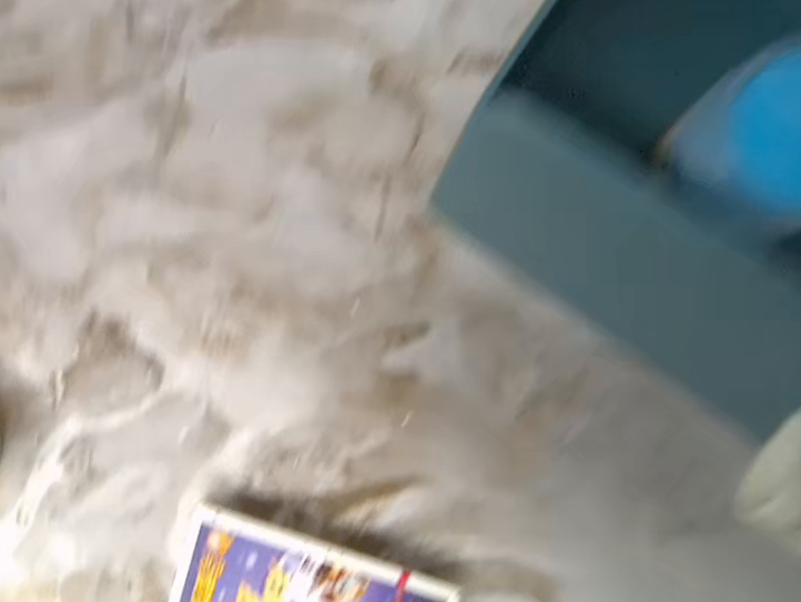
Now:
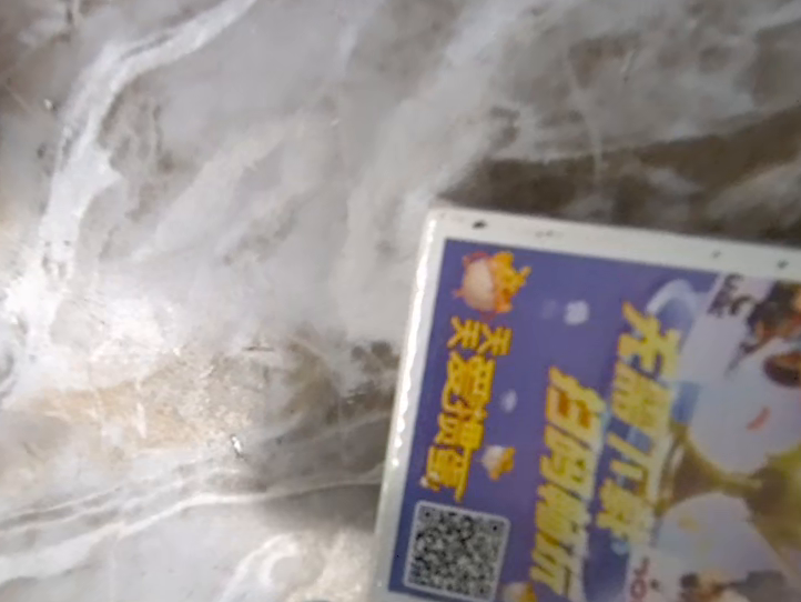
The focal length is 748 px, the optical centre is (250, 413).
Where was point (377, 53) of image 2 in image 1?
[195, 440]
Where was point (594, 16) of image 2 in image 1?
[284, 440]
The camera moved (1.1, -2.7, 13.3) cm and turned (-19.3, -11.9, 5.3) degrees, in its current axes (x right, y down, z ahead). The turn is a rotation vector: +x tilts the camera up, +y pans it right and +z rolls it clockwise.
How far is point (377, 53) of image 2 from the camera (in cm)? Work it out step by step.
Match in image 1: (195, 440)
Lens distortion: small, but non-square pixels can throw off triangulation
Depth ≈ 11.5 cm
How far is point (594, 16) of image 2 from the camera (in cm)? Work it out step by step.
Match in image 1: (284, 440)
Lens distortion: small, but non-square pixels can throw off triangulation
Depth ≈ 10.7 cm
